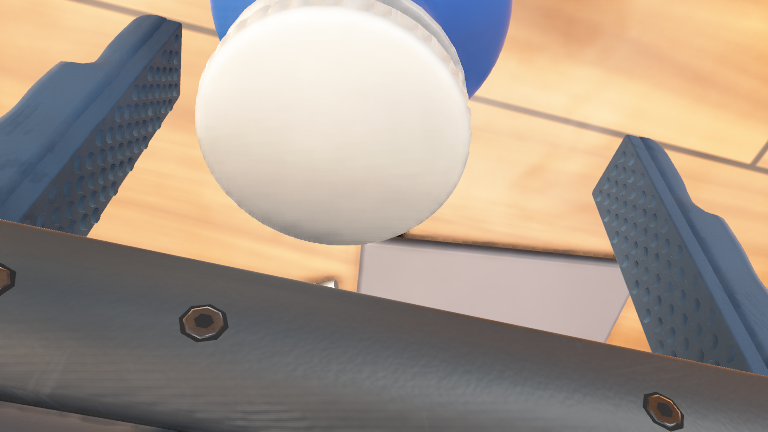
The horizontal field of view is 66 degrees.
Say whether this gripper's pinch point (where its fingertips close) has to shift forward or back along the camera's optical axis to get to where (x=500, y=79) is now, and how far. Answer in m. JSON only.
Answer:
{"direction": "forward", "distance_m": 0.037}

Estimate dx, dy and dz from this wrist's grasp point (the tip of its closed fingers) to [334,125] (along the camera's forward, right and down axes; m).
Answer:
(-0.084, -0.011, 0.016)

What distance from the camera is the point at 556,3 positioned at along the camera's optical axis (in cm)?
17.2

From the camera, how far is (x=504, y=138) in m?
0.201

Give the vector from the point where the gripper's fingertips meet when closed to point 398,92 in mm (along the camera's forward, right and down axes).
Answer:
(-87, -3, 13)

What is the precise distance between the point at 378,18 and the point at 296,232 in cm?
3.0

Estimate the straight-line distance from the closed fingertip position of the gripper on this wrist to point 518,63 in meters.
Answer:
0.054

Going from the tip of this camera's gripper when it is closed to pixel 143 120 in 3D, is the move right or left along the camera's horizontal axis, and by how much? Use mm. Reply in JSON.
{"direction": "left", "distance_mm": 56}

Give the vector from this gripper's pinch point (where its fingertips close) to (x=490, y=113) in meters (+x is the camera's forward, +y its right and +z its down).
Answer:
(0.044, 0.030, -0.008)

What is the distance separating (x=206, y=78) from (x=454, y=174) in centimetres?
3.0

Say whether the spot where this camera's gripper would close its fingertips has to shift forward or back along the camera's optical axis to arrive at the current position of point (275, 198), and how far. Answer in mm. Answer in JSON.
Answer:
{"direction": "back", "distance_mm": 77}

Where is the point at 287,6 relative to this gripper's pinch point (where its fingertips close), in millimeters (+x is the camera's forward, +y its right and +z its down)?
(-89, -15, 4)

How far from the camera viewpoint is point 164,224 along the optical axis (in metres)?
0.231

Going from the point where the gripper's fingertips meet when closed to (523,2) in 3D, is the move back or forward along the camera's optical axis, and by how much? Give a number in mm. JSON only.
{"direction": "forward", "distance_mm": 21}

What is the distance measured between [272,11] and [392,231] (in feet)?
0.099

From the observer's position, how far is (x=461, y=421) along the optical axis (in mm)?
58

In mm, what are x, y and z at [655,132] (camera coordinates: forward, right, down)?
(197, 90, -28)

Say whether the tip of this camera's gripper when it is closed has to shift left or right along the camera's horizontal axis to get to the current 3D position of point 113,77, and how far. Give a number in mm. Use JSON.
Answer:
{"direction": "left", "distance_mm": 56}

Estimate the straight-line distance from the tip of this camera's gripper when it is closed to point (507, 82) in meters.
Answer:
0.053

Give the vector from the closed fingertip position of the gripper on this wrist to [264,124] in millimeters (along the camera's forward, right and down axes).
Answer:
(-84, -18, 15)
